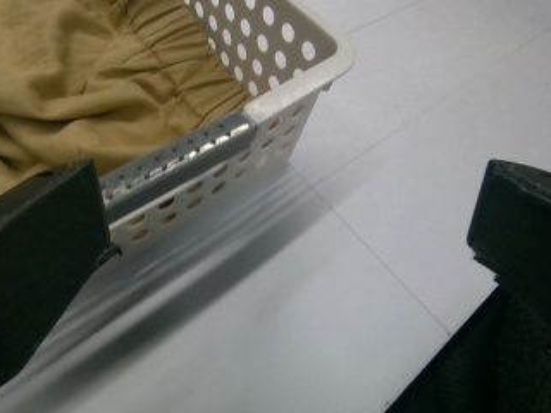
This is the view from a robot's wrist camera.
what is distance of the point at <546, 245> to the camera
About 0.071 m.
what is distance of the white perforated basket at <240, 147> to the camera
About 0.135 m.
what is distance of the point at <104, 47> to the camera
About 0.229 m.
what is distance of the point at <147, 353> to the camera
About 0.164 m.
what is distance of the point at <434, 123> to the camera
About 0.269 m.
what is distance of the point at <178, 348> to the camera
About 0.168 m.
